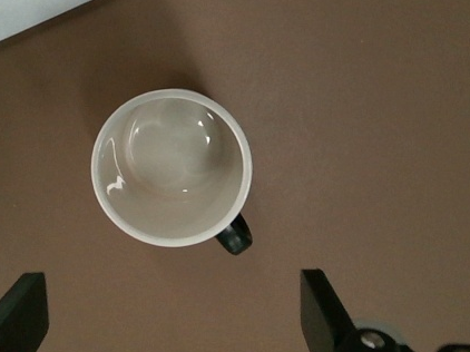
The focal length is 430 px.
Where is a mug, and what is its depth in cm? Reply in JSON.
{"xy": [172, 167], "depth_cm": 33.8}
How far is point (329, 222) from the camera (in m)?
0.346
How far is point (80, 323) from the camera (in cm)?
35.2
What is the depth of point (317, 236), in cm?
34.7
